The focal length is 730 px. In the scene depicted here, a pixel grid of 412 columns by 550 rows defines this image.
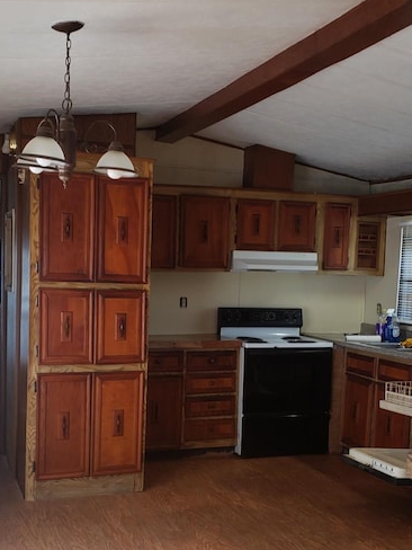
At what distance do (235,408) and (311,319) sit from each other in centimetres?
129

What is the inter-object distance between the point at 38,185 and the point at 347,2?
225cm

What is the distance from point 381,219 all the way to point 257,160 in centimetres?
120

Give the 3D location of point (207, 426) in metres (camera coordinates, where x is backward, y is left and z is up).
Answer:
(-5.64, -0.01, -1.19)

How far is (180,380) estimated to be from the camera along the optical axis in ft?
18.1

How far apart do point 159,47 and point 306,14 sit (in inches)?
29.1

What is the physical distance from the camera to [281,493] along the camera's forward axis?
479cm

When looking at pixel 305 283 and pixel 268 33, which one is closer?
pixel 268 33

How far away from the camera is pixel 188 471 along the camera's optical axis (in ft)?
17.3

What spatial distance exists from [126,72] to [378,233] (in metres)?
3.15

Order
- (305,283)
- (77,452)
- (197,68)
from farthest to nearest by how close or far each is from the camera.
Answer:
(305,283) > (77,452) > (197,68)

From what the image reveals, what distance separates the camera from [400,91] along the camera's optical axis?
4117 millimetres

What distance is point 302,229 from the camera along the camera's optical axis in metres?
6.07

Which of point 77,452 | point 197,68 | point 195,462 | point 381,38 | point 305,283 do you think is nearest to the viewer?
point 381,38

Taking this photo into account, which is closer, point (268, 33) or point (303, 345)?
point (268, 33)

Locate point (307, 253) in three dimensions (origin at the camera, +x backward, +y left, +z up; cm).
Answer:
(-608, -85, 18)

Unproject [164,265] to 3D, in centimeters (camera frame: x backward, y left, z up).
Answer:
(-572, 32, 7)

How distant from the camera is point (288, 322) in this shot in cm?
638

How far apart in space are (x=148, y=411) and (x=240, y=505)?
1.24 meters

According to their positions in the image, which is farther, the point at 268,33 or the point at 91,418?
the point at 91,418

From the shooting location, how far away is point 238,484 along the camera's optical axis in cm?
498

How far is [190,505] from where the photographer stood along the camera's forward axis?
4501 millimetres

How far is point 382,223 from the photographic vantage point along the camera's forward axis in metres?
6.33
